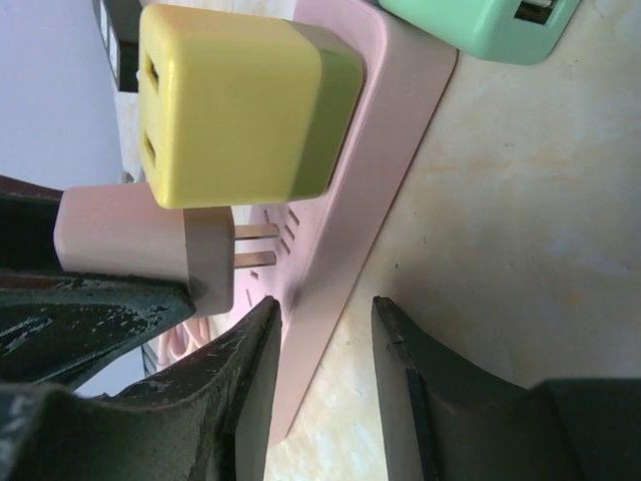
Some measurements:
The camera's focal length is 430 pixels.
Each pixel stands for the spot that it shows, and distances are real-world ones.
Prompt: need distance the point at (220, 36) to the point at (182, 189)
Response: about 3.4 centimeters

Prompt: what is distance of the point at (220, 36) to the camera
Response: about 8.4 centimeters

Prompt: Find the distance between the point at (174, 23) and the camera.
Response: about 8.4 centimeters

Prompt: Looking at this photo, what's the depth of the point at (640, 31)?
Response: about 7.6 centimeters

